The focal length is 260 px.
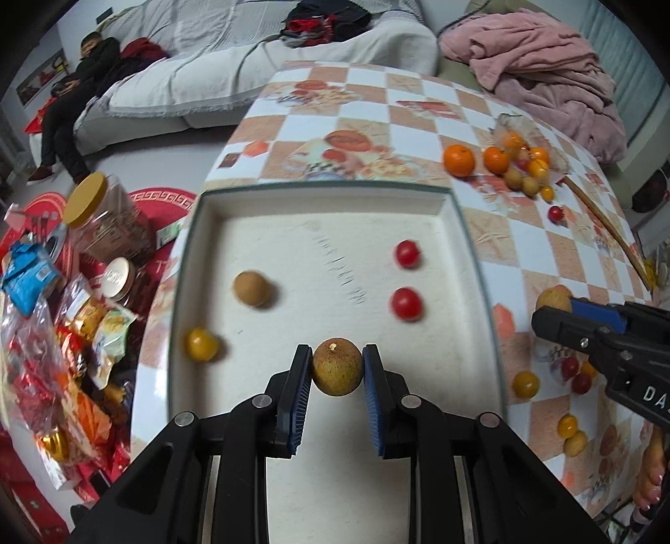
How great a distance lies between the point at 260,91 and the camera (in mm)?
688

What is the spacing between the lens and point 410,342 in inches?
6.83

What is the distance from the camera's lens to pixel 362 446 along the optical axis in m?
0.144

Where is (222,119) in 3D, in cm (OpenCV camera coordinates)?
(-47.7, -69.1, 83.0)

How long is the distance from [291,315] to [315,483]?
118mm

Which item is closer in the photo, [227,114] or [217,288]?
[217,288]

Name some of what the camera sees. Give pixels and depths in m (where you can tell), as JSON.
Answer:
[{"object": "wooden stick", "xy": [608, 224]}, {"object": "yellow tomato", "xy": [202, 344], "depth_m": 0.147}, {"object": "white tray", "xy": [318, 195], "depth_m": 0.197}, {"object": "brown longan", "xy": [337, 373], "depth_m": 0.105}]

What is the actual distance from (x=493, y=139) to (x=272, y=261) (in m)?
0.367

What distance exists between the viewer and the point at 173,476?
0.042 m

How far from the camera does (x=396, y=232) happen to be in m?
0.211

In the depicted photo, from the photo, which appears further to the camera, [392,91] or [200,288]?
[392,91]

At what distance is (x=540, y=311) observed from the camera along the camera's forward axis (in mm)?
114

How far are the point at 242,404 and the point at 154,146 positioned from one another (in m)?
1.648

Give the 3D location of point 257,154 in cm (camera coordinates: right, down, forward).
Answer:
(-8.7, -14.4, 24.6)

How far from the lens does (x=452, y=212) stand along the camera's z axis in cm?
19.4

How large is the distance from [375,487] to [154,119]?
138.3 centimetres

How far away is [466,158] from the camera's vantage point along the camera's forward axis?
0.737 ft

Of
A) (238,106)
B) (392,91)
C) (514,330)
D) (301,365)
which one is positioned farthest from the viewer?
(238,106)
